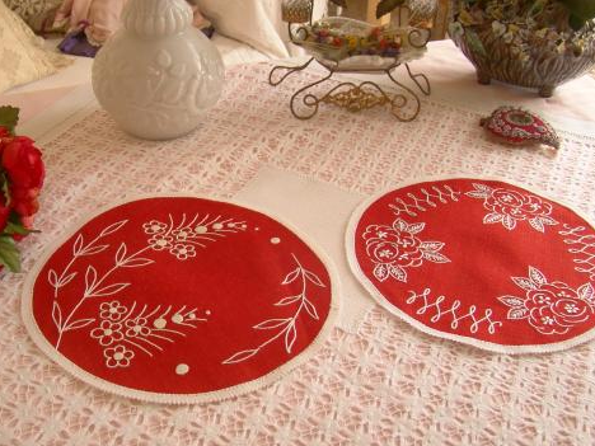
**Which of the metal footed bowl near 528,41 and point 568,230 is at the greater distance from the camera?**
the metal footed bowl near 528,41

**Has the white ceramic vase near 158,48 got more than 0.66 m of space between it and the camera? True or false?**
true

